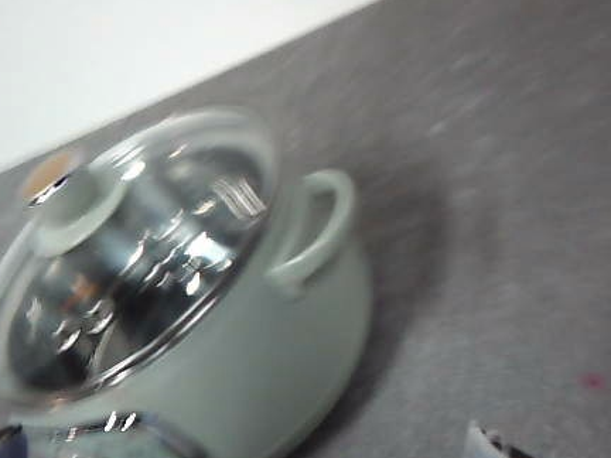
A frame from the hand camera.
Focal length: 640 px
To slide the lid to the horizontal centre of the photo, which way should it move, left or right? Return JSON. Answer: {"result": "right"}
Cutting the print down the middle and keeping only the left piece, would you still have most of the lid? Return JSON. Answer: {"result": "yes"}
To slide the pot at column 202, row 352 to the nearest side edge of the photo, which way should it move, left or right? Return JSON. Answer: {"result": "left"}
